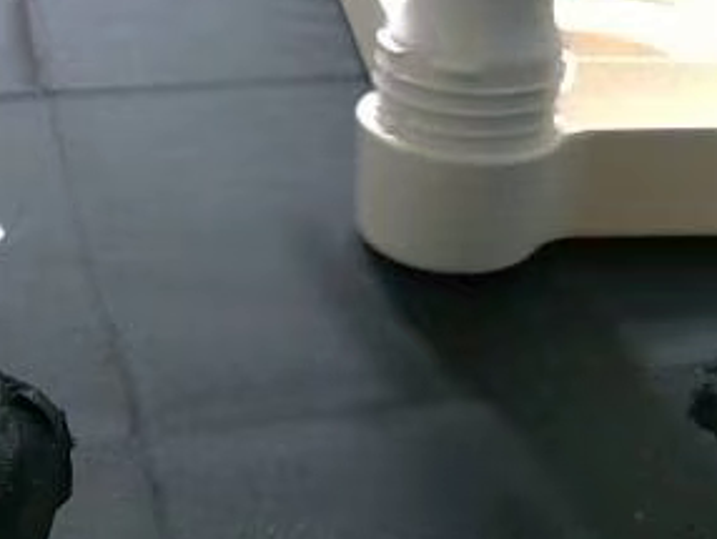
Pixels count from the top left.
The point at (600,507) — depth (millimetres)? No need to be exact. 206 millimeters.
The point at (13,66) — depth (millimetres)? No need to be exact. 389 millimeters.
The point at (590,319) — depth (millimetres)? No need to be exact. 265 millimeters.
